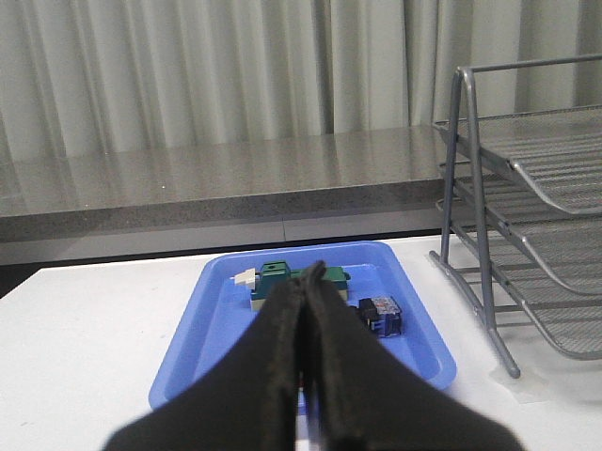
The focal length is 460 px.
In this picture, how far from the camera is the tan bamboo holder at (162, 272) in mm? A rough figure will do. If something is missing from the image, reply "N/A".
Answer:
N/A
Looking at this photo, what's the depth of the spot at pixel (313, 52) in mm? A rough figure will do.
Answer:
1206 millimeters.
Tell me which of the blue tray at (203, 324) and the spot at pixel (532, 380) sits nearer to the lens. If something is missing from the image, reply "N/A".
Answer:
Should be the spot at pixel (532, 380).
